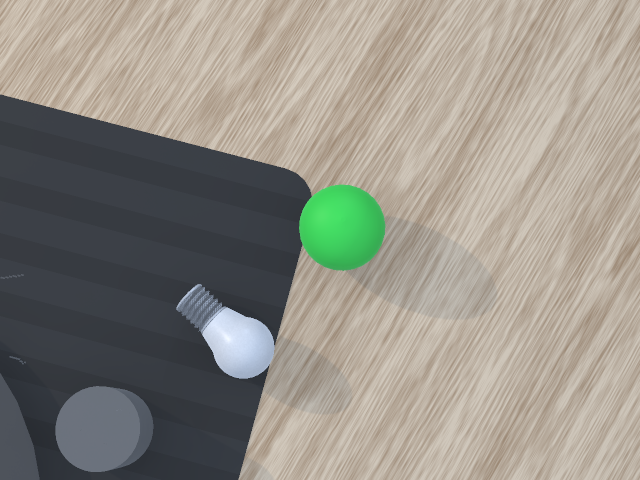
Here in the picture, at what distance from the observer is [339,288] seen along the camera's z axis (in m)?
0.503

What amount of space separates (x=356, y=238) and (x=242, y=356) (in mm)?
73

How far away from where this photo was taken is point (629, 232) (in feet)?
1.665

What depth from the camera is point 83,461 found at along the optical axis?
17.81 inches

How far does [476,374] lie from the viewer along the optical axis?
49.6 cm

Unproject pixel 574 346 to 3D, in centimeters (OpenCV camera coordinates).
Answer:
(12.0, 5.0, 49.8)

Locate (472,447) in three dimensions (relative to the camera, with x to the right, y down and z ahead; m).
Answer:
(0.071, 0.097, 0.490)

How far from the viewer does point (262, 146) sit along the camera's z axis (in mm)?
514

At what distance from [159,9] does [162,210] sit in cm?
10.2

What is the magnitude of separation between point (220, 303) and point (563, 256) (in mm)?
165

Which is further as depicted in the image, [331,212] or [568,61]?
[568,61]

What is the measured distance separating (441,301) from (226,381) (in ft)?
0.356

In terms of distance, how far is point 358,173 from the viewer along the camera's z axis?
51.2 centimetres

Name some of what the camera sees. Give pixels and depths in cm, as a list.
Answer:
- ball [342,227]: 46.7 cm

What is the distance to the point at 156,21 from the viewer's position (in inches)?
20.66

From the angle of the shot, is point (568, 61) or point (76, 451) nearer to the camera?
point (76, 451)

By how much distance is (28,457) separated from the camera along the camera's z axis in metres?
0.474
